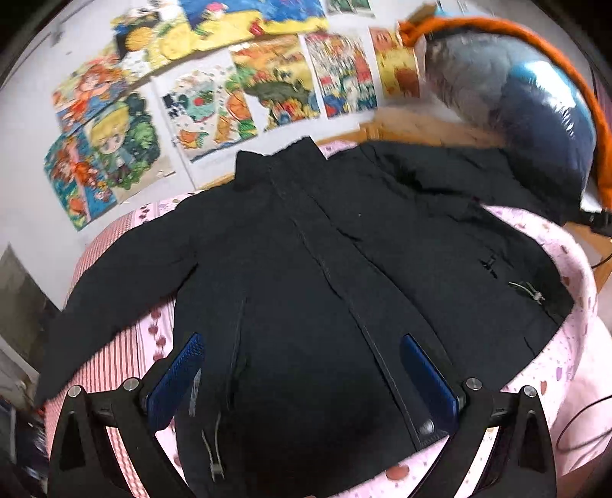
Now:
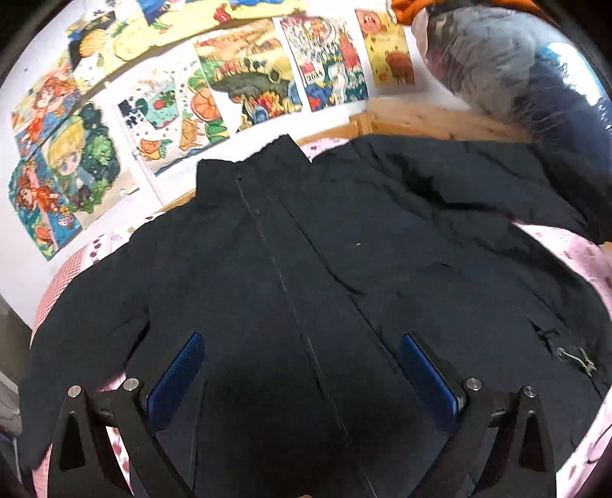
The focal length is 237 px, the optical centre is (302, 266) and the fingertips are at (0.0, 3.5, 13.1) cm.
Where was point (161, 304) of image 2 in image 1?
[207, 251]
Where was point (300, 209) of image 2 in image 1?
[317, 192]
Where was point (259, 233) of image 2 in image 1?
[286, 208]
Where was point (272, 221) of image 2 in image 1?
[296, 200]
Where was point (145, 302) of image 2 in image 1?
[195, 248]
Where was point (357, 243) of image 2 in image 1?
[359, 214]
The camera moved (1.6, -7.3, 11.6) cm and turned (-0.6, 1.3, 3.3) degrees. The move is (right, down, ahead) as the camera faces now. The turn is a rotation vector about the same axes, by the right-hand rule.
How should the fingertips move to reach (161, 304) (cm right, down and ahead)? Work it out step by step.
Same point in image 1: (207, 251)
Lens distortion: too large to triangulate
Estimated depth ≈ 27.3 cm
Right of the camera ≈ -18.8 cm
Down from the camera ≈ 5.0 cm
Offset = (right, down, depth) − fingertips = (-18.8, 5.0, 27.3) − (0.0, 3.5, 13.1) = (-18.8, 1.5, 14.2) cm
Between the fingers? no
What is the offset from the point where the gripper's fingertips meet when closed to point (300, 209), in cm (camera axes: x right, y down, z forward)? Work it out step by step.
Same point in image 1: (317, 192)
Lens distortion: too large to triangulate
Estimated depth ≈ 36.9 cm
Right of the camera = (x − centre x) × depth / focal length = (300 − 302) × 36.9 / 237 = -0.3 cm
Down from the camera = (y − centre y) × depth / focal length = (209 − 266) × 36.9 / 237 = -8.9 cm
Offset = (right, down, depth) − fingertips = (-0.3, -8.9, 36.9) − (0.0, 3.5, 13.1) = (-0.3, -12.4, 23.8) cm
Between the fingers? no
